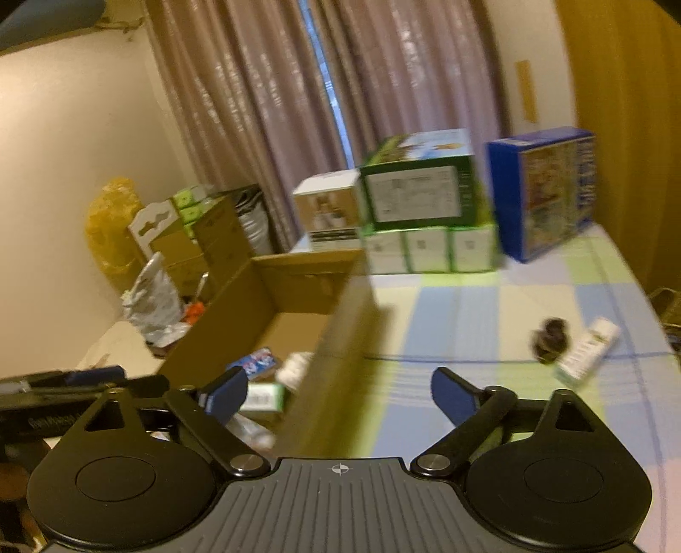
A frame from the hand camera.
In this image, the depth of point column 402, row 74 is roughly 118.7cm.
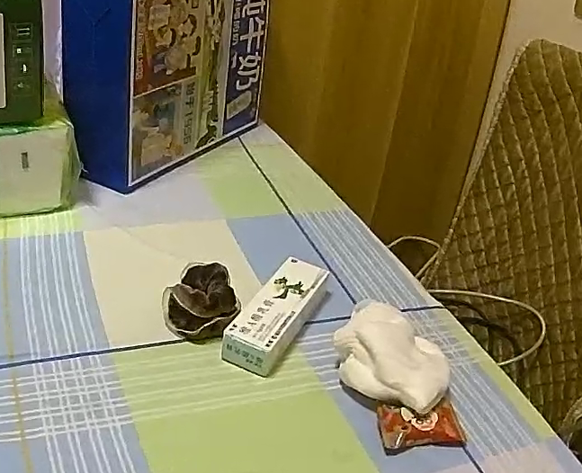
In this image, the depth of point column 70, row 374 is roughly 46.1cm.
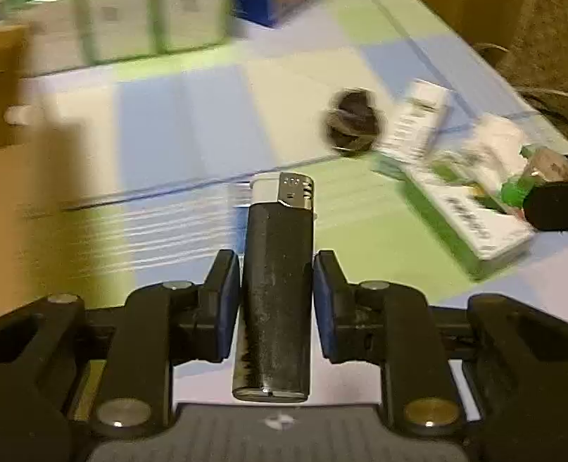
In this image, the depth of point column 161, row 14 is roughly 54.4cm.
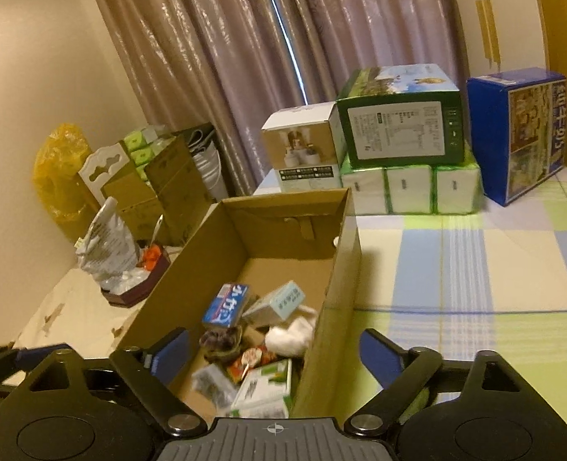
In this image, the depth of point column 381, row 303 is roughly 40.9cm.
